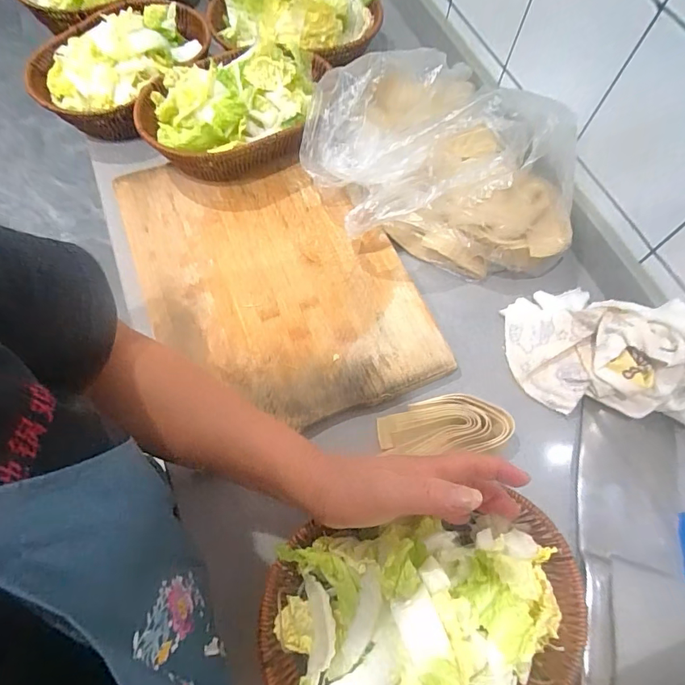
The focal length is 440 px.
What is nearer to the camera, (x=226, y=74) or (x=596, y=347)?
(x=596, y=347)

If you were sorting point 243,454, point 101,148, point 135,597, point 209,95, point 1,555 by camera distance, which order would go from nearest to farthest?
1. point 1,555
2. point 135,597
3. point 243,454
4. point 209,95
5. point 101,148

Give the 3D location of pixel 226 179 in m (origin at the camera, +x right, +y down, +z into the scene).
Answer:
(-0.143, -0.202, 0.544)

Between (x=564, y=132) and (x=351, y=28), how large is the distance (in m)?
0.385

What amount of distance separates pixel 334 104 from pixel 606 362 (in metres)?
0.395

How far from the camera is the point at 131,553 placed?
228 millimetres

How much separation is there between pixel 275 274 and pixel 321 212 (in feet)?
0.313

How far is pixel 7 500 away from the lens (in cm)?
16.9

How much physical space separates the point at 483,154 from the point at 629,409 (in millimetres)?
294

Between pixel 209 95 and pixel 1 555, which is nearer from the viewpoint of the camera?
pixel 1 555

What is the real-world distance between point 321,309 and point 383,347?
81mm

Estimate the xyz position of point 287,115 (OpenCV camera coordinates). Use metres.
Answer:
(-0.064, -0.265, 0.511)

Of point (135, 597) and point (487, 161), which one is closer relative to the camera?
point (135, 597)

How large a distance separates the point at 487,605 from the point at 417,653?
0.062 metres

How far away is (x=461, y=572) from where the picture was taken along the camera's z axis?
327mm

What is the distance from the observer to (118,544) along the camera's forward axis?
21.8cm

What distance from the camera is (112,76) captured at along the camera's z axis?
54.8cm

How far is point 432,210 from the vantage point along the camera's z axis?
1.577 feet

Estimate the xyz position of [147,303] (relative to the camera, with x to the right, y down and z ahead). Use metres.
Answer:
(-0.212, -0.043, 0.477)

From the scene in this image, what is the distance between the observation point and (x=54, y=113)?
56.1cm

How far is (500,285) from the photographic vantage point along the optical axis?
521mm

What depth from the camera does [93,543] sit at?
0.661 ft

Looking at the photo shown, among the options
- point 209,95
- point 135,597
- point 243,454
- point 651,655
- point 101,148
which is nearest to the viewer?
point 135,597
